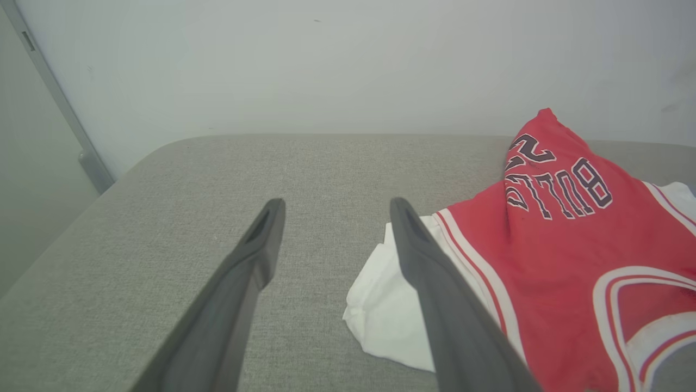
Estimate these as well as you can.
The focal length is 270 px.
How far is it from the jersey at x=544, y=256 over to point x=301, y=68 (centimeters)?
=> approx 52.3 centimeters
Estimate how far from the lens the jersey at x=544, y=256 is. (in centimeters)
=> Roughly 23.6 centimeters from the viewpoint.
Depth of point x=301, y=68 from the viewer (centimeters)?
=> Maybe 55.5 centimeters.
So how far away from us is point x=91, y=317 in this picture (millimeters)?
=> Roughly 209 millimeters from the viewpoint.
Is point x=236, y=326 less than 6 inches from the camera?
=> yes
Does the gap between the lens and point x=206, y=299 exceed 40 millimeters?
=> yes
